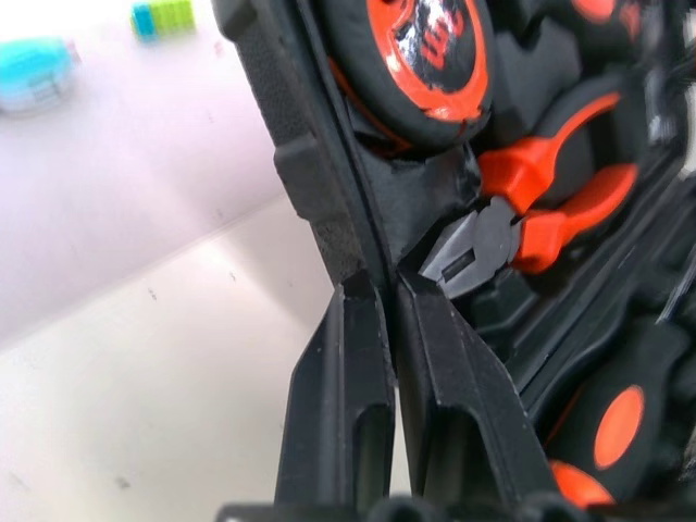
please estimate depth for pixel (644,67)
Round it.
0.18 m
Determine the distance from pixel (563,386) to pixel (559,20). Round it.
0.12 m
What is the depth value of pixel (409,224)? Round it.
0.11 m
